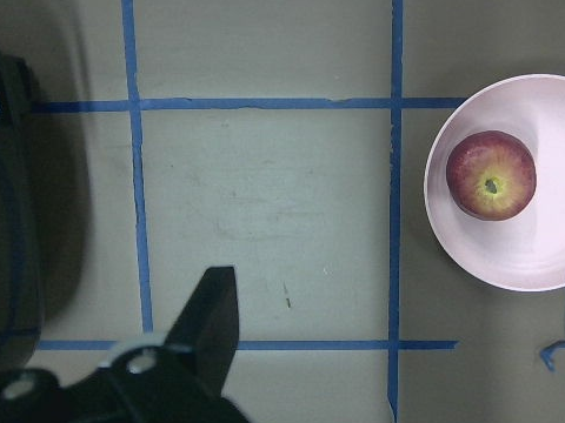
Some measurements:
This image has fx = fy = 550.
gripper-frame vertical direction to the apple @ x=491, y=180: down
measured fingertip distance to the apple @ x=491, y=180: 293 millimetres
